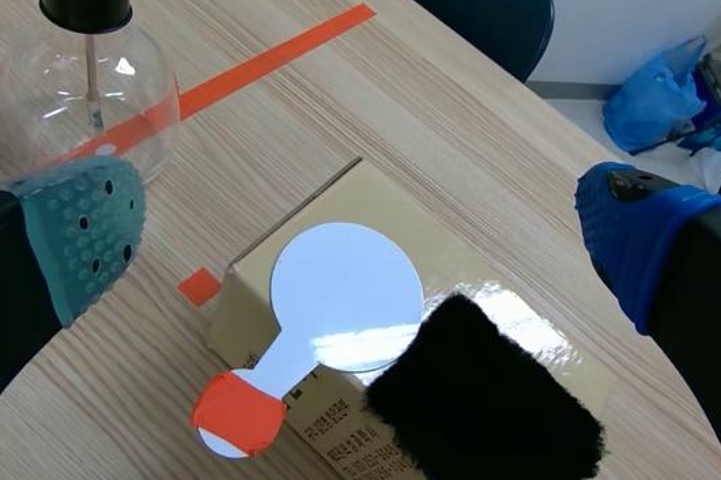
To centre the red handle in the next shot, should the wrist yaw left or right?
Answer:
Left
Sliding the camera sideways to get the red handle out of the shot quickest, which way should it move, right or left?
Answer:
Right
